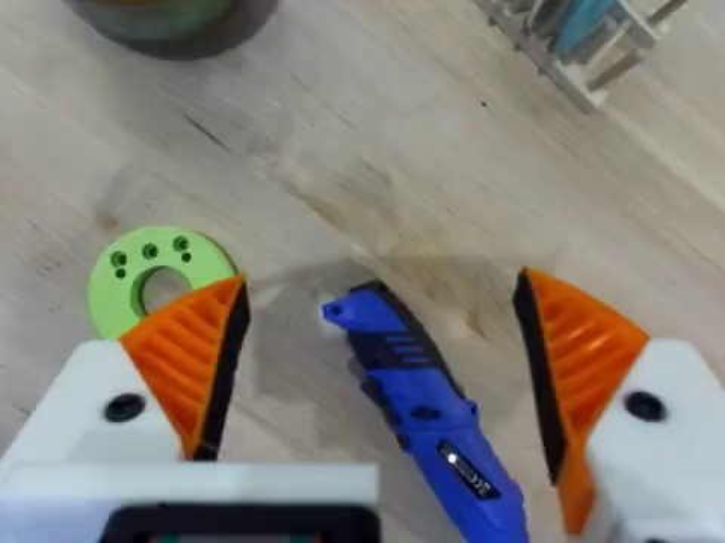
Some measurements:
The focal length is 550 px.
Between the surface at [62, 222] and the blue screwdriver @ [417, 394], the distance is 252 mm.
In the real scene, the surface at [304, 26] and the surface at [653, 35] are separated by 226 mm, point to point.
The depth of the blue screwdriver @ [417, 394] is 341 mm.
The estimated depth of the surface at [703, 249] from the camera is 409 mm.
The range from the camera to the surface at [653, 35] is 341 mm.
When the surface at [106, 481] and the surface at [573, 92] are compared by distance to the camera, the closer is the surface at [106, 481].
Ranking the surface at [56, 466] and the surface at [304, 26] by depth, the farther comes out as the surface at [304, 26].
